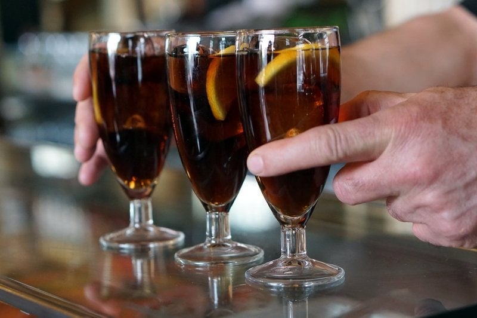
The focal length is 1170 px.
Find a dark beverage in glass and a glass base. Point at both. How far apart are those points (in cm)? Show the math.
Dark beverage in glass: pixel (281, 113), depth ≈ 68.5 cm
Glass base: pixel (295, 274), depth ≈ 69.9 cm
Difference in the image plane ≈ 9.6 cm
Depth difference = 69.9 - 68.5 = 1.4 cm
Straight-line distance = sqrt(difference in the image plane^2 + depth difference^2) = sqrt(9.6^2 + 1.4^2) = 9.7 cm
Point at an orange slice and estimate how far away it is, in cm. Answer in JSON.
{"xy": [283, 61], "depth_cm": 68.2}
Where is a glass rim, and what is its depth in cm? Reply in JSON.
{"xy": [287, 30], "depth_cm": 68.0}
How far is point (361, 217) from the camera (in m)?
0.870
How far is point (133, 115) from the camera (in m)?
0.850
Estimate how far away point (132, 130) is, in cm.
85.8
